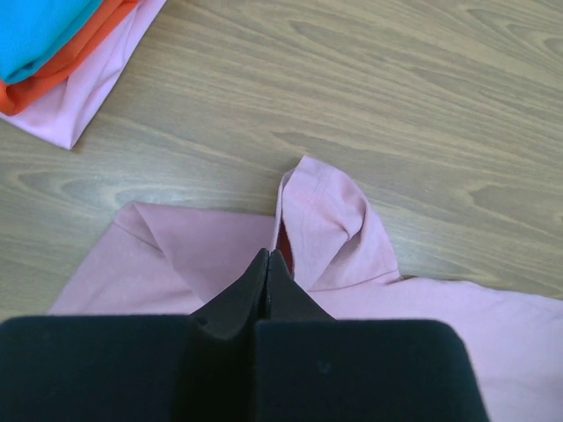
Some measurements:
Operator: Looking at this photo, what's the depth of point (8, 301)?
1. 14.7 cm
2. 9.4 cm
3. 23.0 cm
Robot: 3
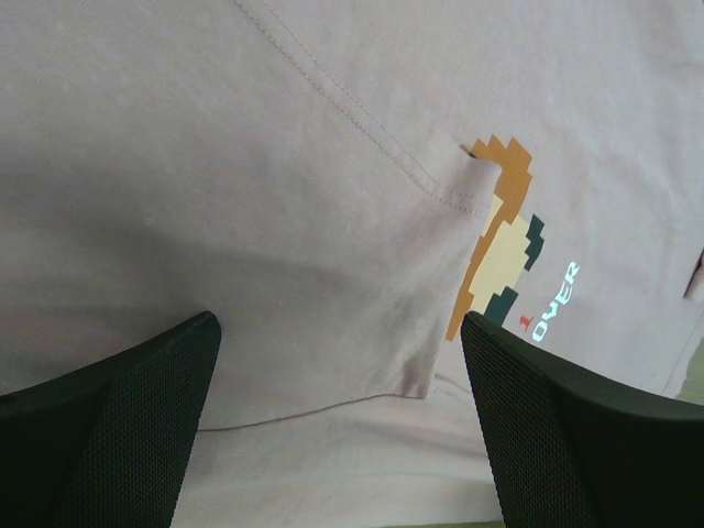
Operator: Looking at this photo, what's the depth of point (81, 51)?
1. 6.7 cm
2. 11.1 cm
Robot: 2
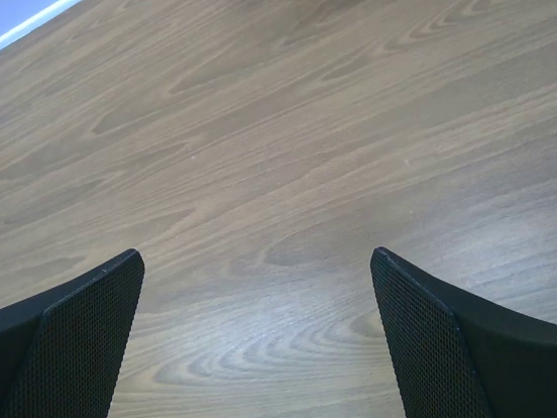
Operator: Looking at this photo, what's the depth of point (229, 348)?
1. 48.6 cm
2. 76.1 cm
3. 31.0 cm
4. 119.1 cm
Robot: 3
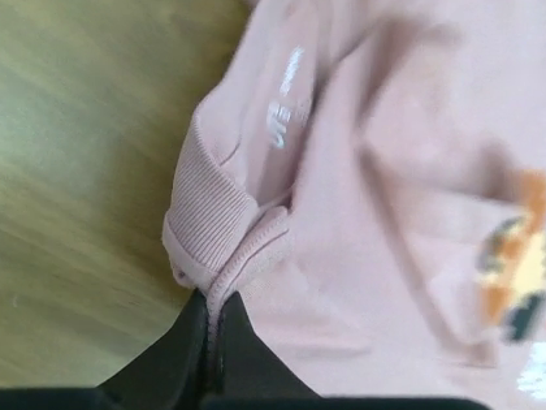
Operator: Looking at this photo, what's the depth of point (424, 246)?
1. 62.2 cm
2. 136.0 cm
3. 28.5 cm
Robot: 3
